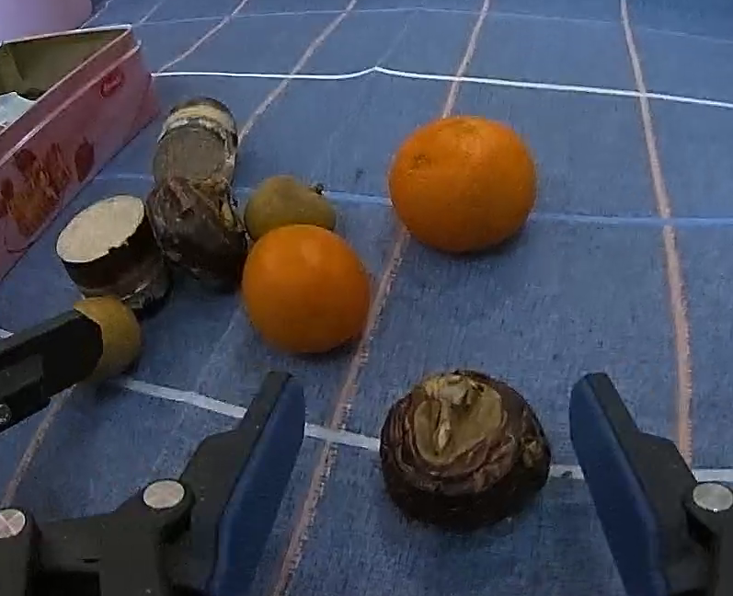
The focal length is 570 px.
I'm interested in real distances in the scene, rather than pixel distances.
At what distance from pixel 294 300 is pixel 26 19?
1.429 feet

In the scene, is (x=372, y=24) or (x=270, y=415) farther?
(x=372, y=24)

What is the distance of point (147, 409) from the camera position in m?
0.15

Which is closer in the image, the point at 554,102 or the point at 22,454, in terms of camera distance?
the point at 22,454

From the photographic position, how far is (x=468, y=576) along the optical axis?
0.371 ft

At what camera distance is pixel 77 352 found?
132 millimetres

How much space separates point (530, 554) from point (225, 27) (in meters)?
0.36

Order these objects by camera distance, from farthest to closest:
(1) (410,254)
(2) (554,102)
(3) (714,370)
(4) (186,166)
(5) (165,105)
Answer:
(5) (165,105), (2) (554,102), (4) (186,166), (1) (410,254), (3) (714,370)

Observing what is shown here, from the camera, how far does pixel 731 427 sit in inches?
4.77

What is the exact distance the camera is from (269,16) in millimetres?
345

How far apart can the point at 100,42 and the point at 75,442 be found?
8.69 inches

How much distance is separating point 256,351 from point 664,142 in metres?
0.18

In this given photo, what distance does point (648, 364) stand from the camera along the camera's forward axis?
0.456ft

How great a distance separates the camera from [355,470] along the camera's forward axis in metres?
0.14

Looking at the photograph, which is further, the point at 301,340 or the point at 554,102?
the point at 554,102

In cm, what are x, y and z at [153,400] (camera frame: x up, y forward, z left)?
(-3.1, 15.6, 6.3)

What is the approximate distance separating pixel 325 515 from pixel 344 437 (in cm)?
2.2

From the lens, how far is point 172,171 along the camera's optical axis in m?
0.21

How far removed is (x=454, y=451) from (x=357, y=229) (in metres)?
0.10

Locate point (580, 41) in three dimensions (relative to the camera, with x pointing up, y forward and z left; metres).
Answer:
(0.140, 0.272, -0.116)

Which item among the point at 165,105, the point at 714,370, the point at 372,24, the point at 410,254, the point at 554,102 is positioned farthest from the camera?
the point at 372,24

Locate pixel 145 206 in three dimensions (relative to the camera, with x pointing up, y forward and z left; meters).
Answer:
(0.028, 0.172, 0.072)

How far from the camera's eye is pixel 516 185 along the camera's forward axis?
161 mm
